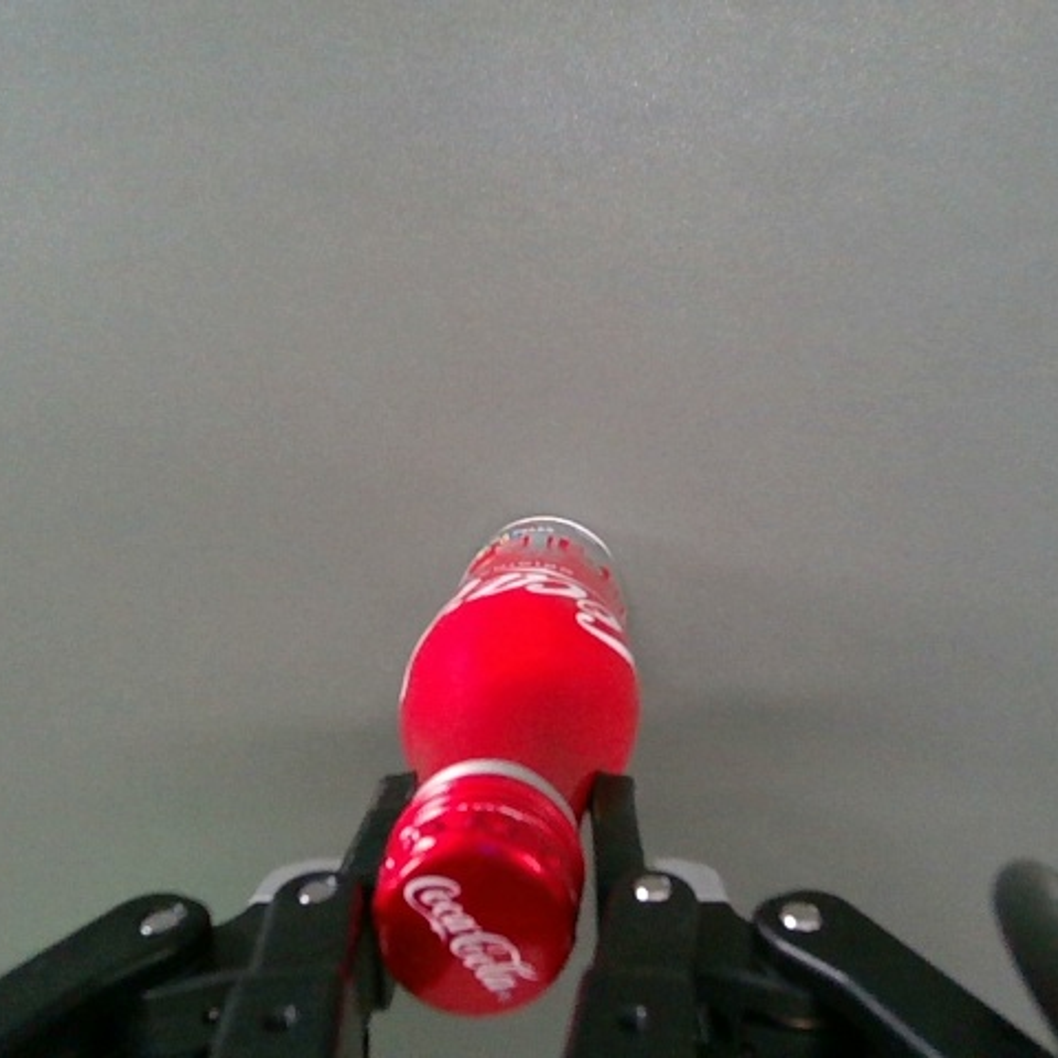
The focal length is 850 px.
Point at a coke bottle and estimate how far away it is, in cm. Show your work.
Position in the image: (521, 677)
Endpoints: (407, 752), (594, 777)
Apparent size = sqrt((594 - 407)^2 + (777 - 752)^2) = 189 px
Physical size: about 3.1 cm
Depth = focal length * physical size / apparent size = 850 * 3.1 / 189 = 13.9 cm
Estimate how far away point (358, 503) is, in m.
0.298
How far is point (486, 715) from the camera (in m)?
0.135
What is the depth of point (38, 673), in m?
0.319
